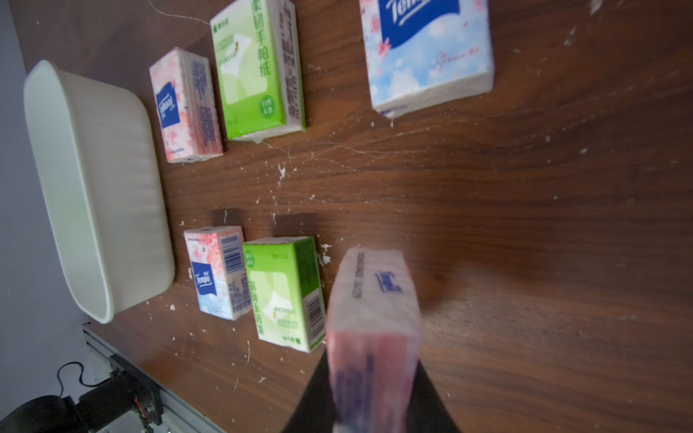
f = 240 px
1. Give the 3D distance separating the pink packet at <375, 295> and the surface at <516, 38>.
12.0 centimetres
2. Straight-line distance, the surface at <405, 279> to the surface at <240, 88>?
15.2 centimetres
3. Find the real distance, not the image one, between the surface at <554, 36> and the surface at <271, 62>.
13.9 centimetres
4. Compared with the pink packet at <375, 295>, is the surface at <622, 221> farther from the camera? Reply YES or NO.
YES
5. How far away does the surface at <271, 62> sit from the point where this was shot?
14.3 centimetres
